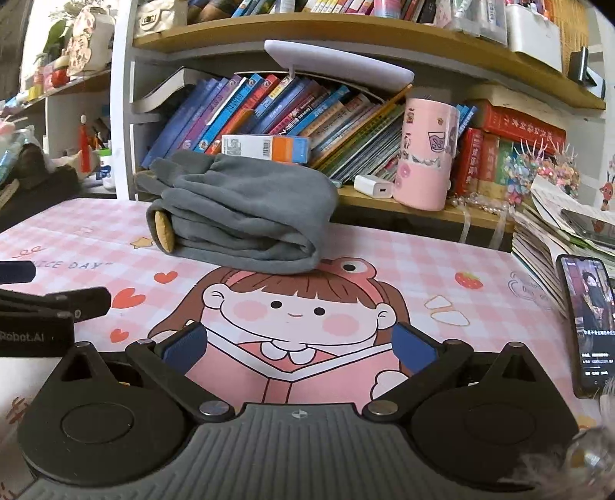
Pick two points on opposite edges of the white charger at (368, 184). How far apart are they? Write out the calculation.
True size ≈ 6.2 cm
Endpoints: (354, 179), (392, 193)
Size in the image = √((392 − 354)² + (193 − 179)²) = 40 px
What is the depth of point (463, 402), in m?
0.052
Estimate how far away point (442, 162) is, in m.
0.351
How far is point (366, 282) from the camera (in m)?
0.276
